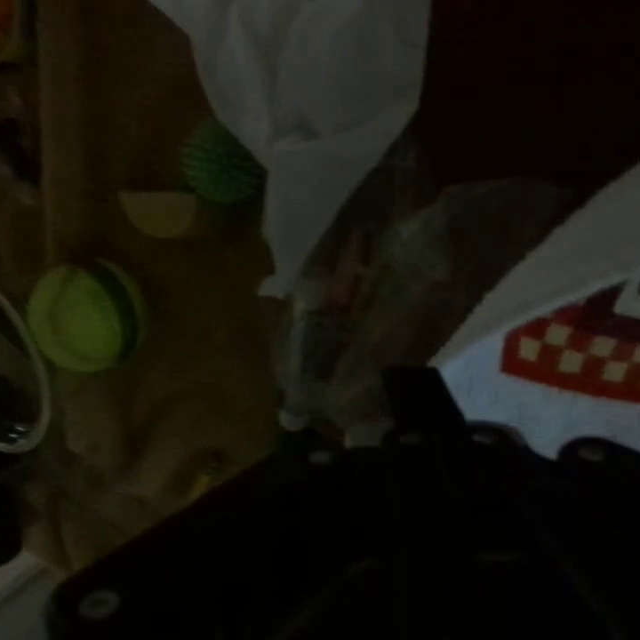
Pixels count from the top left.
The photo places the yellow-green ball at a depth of 0.341 metres.
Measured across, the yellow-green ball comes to 0.061 metres.
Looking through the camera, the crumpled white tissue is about 0.251 metres away.
